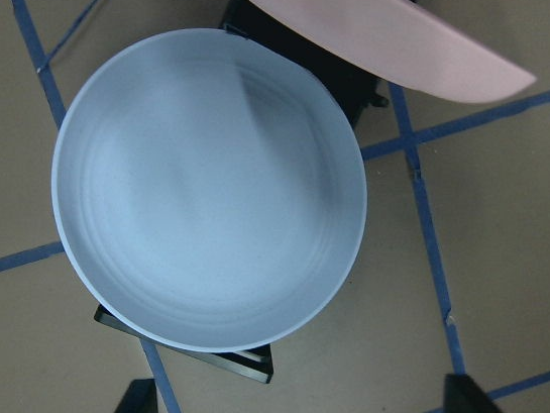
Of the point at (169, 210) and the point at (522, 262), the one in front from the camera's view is the point at (169, 210).
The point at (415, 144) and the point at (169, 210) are 8 in apart.
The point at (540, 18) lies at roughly 14 in from the camera.
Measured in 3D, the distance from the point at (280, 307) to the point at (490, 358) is 9 in.
